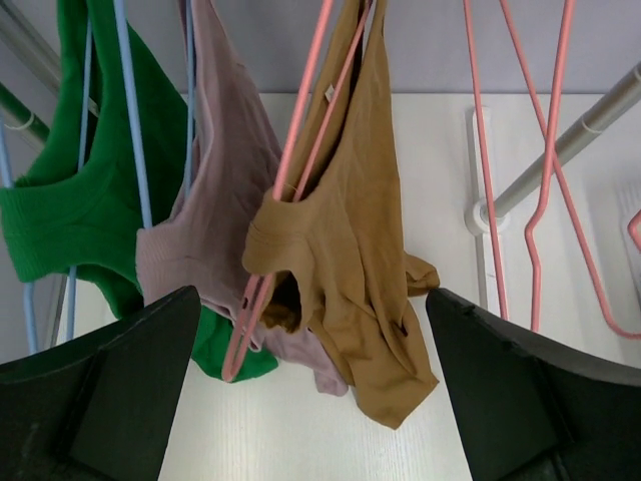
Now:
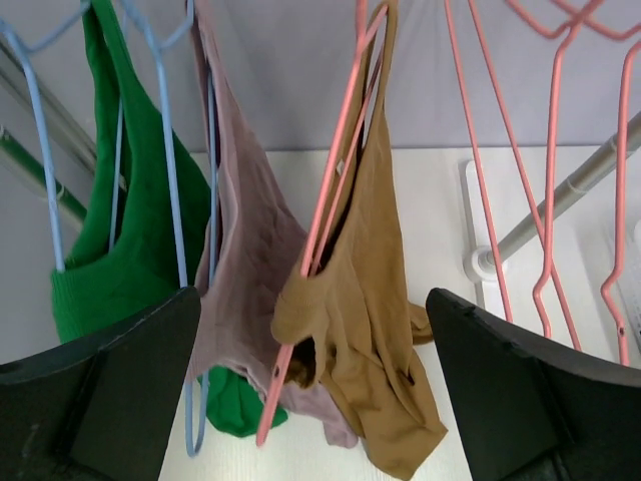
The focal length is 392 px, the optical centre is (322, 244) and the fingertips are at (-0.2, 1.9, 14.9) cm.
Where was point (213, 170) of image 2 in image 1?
[190, 93]
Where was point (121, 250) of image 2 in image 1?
[88, 176]
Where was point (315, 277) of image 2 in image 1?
[293, 205]
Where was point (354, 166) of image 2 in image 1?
[346, 96]
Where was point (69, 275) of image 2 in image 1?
[19, 192]
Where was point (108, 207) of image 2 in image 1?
[76, 131]
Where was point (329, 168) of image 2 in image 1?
[309, 84]
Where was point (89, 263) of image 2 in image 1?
[47, 184]
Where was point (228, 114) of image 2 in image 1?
[209, 35]
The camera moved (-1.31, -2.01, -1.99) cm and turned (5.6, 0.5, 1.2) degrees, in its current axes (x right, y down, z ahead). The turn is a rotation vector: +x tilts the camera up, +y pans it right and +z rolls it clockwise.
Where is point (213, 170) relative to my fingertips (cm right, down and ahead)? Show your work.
In image 1: (190, 93)
Lens distortion: small
Without the rotation = (190, 93) rotated by (-5.6, -0.5, -1.2) degrees = (188, 138)
Shift in y = 138 − 170 = -32 px
Pixels from centre = 138 − 244 = -106 px
Depth = (focal length × move down − pixels from centre × move ahead) / shift = (392 × (-2.01) − (-106) × (-1.99)) / (-32) = (-787.92 − 210.94) / (-32) = -998.86 / (-32) = 31.2 cm
Right of the camera = (x − centre x) × depth / focal length = (213 − 322) × 31.2 / 392 = -8.7 cm
Down from the camera = (y − centre y) × depth / focal length = (170 − 244) × 31.2 / 392 = -5.9 cm
From the fingertips = (right, down, depth) − fingertips = (-8.7, -5.9, 31.2) − (-0.2, 1.9, 14.9) = (-8.5, -7.8, 16.3) cm
If I closed now, would that point be between the fingertips? no
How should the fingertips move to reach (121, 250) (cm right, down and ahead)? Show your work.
In image 1: (88, 176)
Lens distortion: small
Without the rotation = (88, 176) rotated by (-5.6, -0.5, -1.2) degrees = (85, 220)
Shift in x = 85 − 121 = -36 px
Pixels from centre = 85 − 322 = -237 px
Depth = (focal length × move right − pixels from centre × move ahead) / shift = (392 × (-1.31) − (-237) × (-1.99)) / (-36) = (-513.52 − 471.63) / (-36) = -985.15 / (-36) = 27.4 cm
Right of the camera = (x − centre x) × depth / focal length = (121 − 322) × 27.4 / 392 = -14.0 cm
Down from the camera = (y − centre y) × depth / focal length = (250 − 244) × 27.4 / 392 = 0.4 cm
From the fingertips = (right, down, depth) − fingertips = (-14.0, 0.4, 27.4) − (-0.2, 1.9, 14.9) = (-13.8, -1.5, 12.5) cm
If I closed now, would that point be between the fingertips? no
